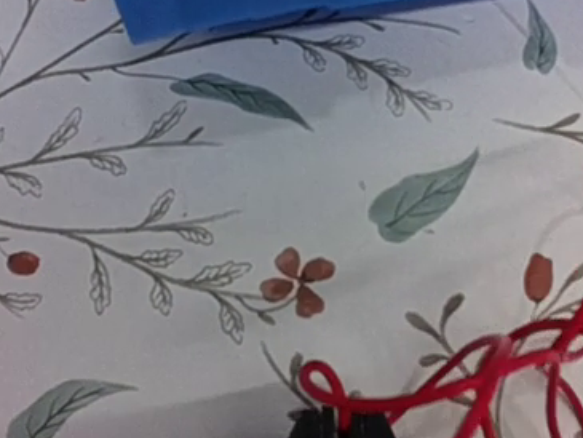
Prompt: If I'm looking through this camera, how far away is the surface at [294, 151]? Round it.
Response: Depth: 0.12 m.

Prompt: If I'm looking through this camera, how far away is the surface at [216, 125]? Round it.
Response: Depth: 0.13 m.

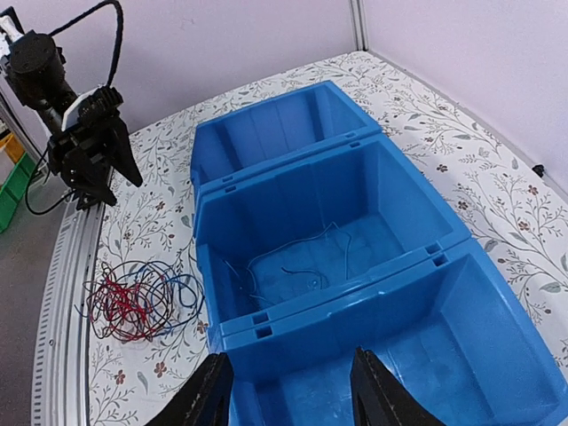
Prompt: If I'm looking through this camera, how far away is the surface at [411, 226]? Round it.
Response: Depth: 0.29 m.

Prompt: If I'm looking through this camera, how far away is the surface at [401, 137]? Round it.
Response: Depth: 0.46 m.

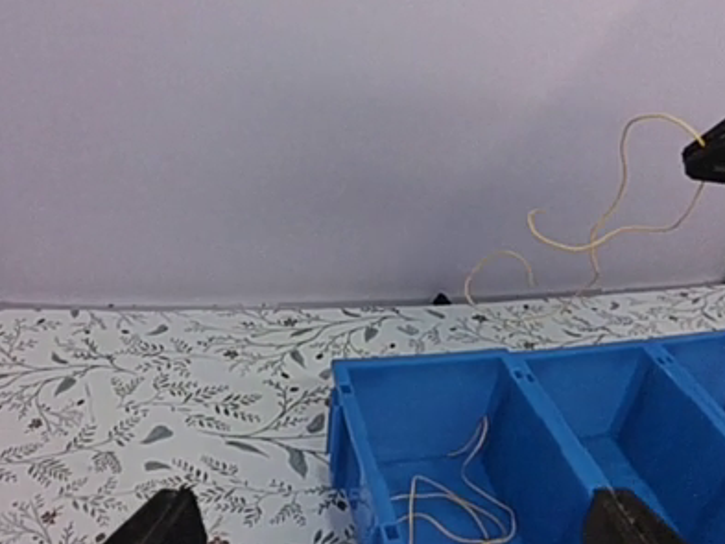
Prompt: If I'm looking through this camera, how far away is the surface at [482, 520]? Round it.
Response: Depth: 0.49 m.

Prompt: If I'm looking through this camera, how far away is the surface at [85, 327]? Round it.
Response: Depth: 0.67 m.

